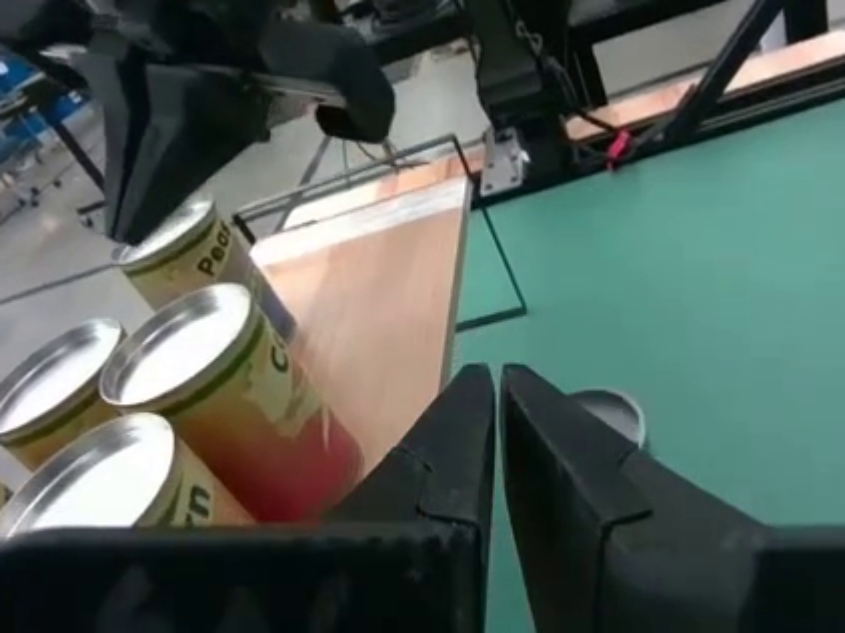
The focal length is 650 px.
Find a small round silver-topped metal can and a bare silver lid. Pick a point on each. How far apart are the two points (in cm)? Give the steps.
Small round silver-topped metal can: pixel (45, 409), depth ~ 25.5 cm
Bare silver lid: pixel (183, 339), depth ~ 25.9 cm
Difference across the image ~ 6.0 cm
Depth difference = 25.9 - 25.5 = 0.4 cm
Total distance = sqrt(difference across the image**2 + depth difference**2) = sqrt(6.0**2 + 0.4**2) = 6.0 cm
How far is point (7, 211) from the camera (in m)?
5.135
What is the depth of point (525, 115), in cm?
67.7
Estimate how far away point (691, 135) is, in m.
0.682
